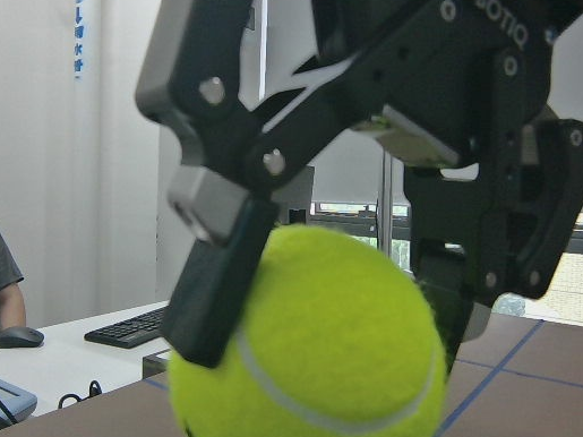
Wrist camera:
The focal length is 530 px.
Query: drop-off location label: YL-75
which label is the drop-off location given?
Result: YL-75
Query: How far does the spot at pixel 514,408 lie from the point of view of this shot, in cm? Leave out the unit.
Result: 71.8
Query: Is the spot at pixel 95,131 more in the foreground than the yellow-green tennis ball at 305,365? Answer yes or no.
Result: no
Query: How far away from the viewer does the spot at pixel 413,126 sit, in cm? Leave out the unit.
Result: 13.5
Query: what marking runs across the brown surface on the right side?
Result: blue lines
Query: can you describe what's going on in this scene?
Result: a black robot gripper is up close around a bright yellow-green ball, above a brown surface. behind it there's a white desk with a keyboard and a mouse, and part of a person's arm shows at the left edge. pale walls and a window fill the background.
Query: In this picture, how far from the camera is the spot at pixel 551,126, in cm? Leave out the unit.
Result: 16.5
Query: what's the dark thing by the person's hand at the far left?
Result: it's a computer mouse.
